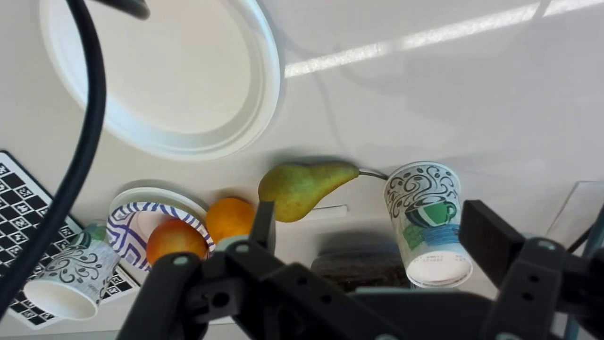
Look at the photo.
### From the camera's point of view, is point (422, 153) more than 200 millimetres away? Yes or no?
Yes

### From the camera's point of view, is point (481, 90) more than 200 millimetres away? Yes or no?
Yes

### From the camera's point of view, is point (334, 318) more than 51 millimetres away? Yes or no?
Yes

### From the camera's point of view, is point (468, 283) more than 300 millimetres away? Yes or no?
Yes

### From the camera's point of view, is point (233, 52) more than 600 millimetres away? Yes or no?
No

